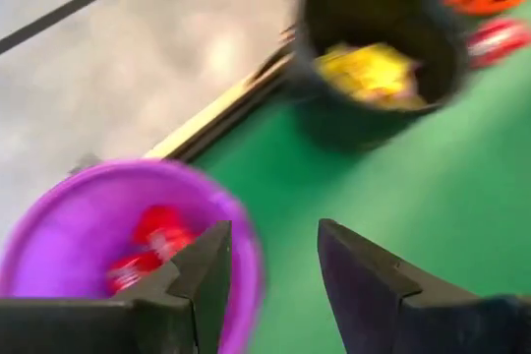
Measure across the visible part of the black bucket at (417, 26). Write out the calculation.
Physical size ≈ 16.3 cm
Opposite edges: (288, 73), (466, 73)
Size in pixels = 466 − 288 = 178 px
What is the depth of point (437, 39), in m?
0.33
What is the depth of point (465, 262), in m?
0.36
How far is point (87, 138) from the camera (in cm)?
129.2
